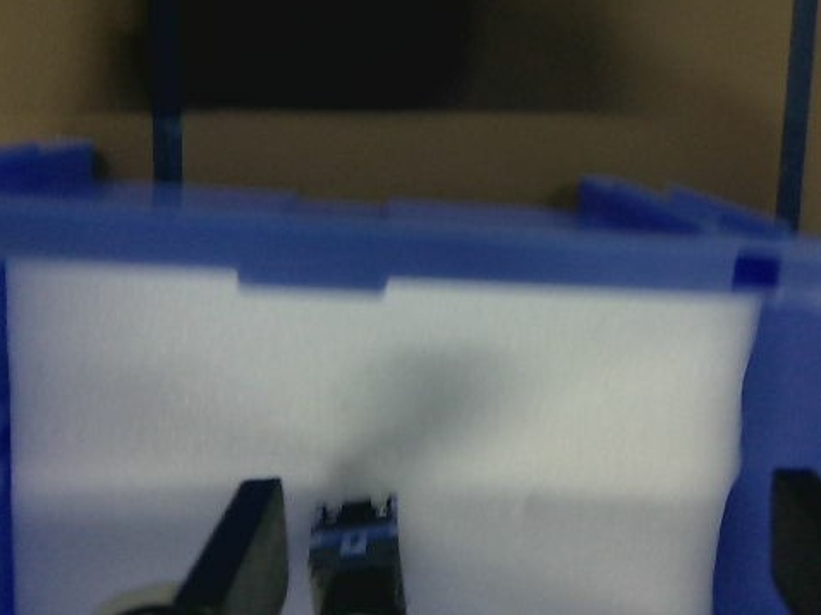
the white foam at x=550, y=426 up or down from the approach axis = down
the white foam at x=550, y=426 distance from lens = 28.9 cm
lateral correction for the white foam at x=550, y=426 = right
